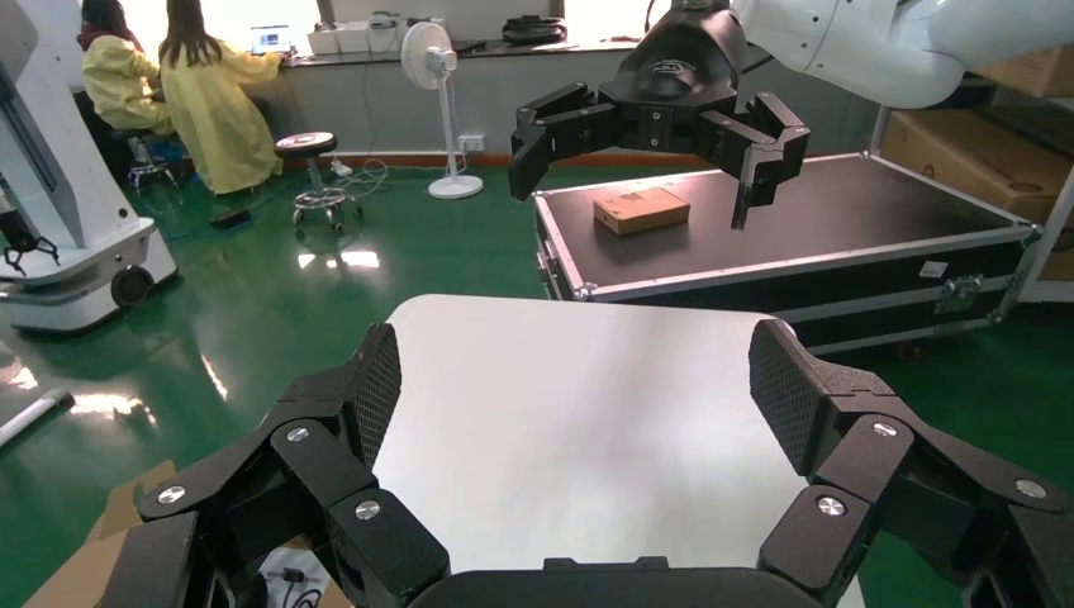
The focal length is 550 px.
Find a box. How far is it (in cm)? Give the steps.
Pixel: (636, 212)
Edges: (599, 220), (682, 200)
Apparent span = √((682 − 599)² + (220 − 200)²) = 85 px
Actual span ≈ 25.8 cm
Depth = focal length × actual span ÷ apparent span = 550 × 25.8 ÷ 85 = 166.9 cm
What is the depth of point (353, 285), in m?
2.41
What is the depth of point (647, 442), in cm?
61.4
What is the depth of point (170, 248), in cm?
267.8
